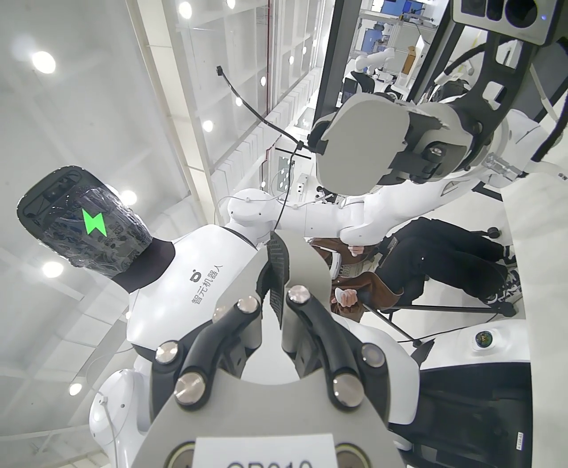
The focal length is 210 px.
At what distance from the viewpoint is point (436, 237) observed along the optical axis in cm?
81.0

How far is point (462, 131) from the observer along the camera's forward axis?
0.14m

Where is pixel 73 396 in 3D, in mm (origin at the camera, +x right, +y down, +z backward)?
(-2528, 1983, -2447)

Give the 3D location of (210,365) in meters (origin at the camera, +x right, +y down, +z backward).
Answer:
(-0.020, 0.039, -0.064)

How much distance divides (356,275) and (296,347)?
1015mm

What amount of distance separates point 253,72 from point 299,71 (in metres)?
1.78

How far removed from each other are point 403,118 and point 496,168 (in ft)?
0.42

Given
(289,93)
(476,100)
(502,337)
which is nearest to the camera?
(476,100)

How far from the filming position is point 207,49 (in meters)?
2.76

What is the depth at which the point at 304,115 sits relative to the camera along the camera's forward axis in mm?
5281

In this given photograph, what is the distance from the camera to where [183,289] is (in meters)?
0.35

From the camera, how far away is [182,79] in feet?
7.90

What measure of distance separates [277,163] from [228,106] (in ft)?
5.63

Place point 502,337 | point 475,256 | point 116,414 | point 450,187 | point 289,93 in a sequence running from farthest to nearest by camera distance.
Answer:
point 289,93, point 475,256, point 502,337, point 116,414, point 450,187

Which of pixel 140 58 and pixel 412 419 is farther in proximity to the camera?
pixel 140 58

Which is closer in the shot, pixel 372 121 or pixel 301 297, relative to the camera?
pixel 301 297

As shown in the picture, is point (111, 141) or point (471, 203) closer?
point (471, 203)

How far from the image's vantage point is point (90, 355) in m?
2.57

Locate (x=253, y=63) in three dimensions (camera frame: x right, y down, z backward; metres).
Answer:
(-0.434, -3.157, -3.703)

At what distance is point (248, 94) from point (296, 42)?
76.86 inches

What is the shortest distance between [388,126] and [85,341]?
3.59 m

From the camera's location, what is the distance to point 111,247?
376 mm

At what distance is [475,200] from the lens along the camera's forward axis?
1168 mm
